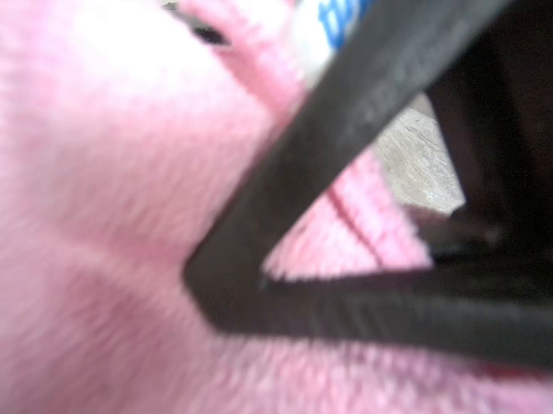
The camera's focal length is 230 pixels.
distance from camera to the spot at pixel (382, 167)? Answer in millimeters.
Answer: Somewhere near 433 mm.
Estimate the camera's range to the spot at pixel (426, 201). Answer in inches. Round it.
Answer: Maybe 16 in.
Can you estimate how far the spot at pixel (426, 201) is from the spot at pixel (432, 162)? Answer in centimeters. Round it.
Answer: I get 10 cm.
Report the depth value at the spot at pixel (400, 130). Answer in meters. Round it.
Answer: Somewhere near 0.50 m.
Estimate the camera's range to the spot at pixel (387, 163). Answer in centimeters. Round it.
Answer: Roughly 44 cm.
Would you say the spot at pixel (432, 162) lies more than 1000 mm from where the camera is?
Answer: no
